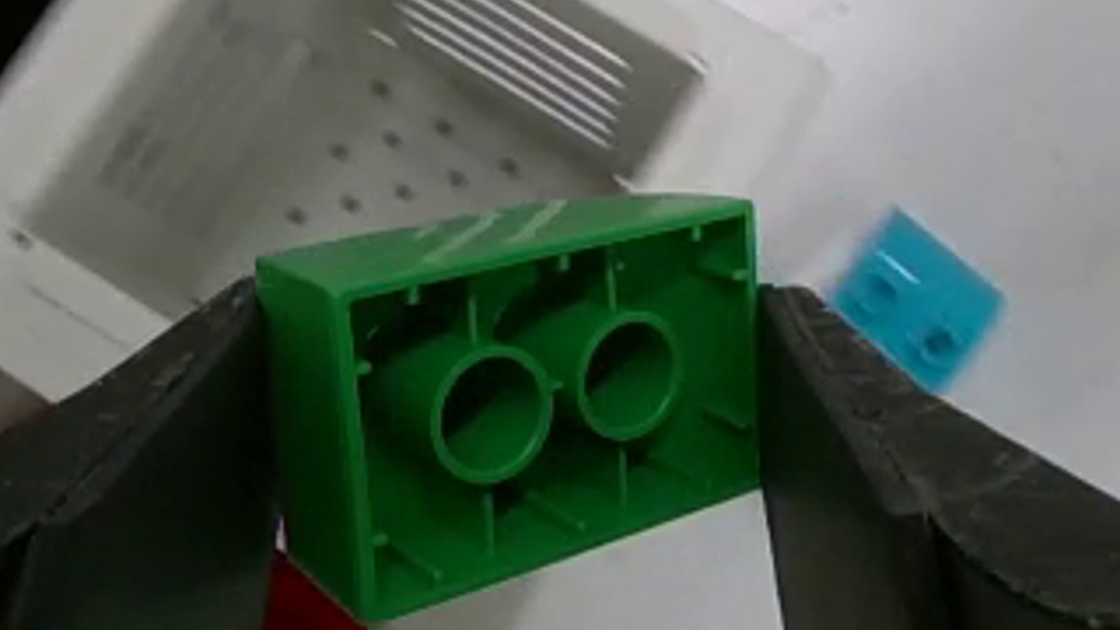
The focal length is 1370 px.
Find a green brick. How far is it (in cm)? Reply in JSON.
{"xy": [512, 390], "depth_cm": 13.3}
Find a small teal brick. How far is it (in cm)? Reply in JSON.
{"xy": [908, 292], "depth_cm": 29.3}
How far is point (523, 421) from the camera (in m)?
0.131
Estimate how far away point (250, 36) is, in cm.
24.6
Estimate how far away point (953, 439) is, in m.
0.097
